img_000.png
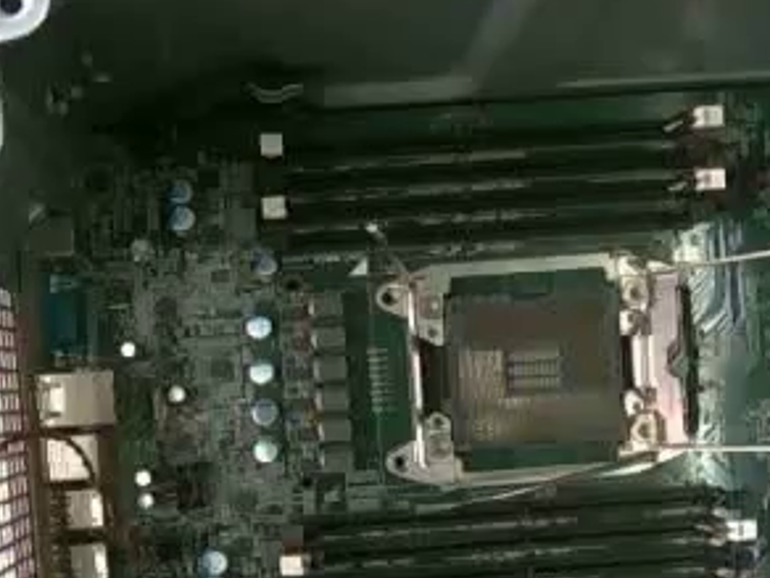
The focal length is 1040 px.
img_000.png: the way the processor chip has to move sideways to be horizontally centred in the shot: left.
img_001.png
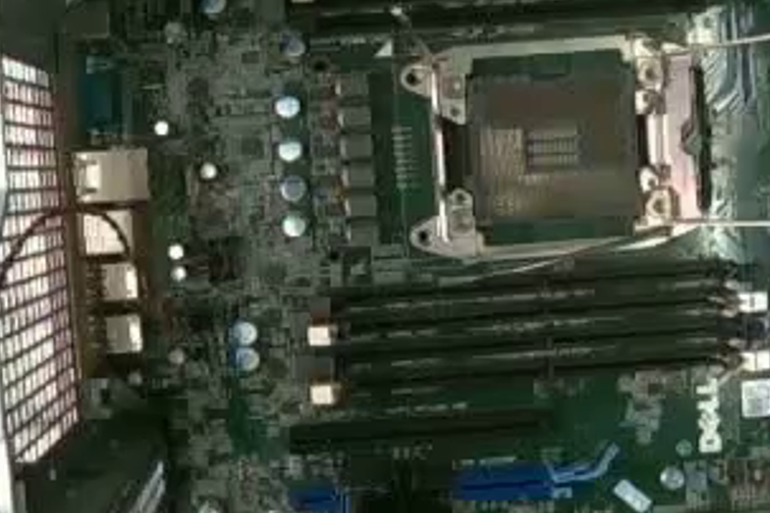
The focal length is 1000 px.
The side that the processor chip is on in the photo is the right.
